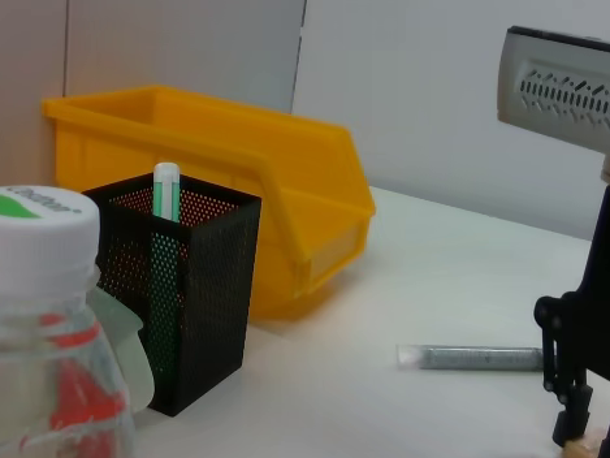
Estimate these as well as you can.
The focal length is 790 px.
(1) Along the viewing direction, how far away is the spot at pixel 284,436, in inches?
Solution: I'd say 16.8 inches.
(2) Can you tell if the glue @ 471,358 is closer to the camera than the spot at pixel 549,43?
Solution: no
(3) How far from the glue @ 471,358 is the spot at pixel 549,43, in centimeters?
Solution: It comes to 24.3 centimeters.
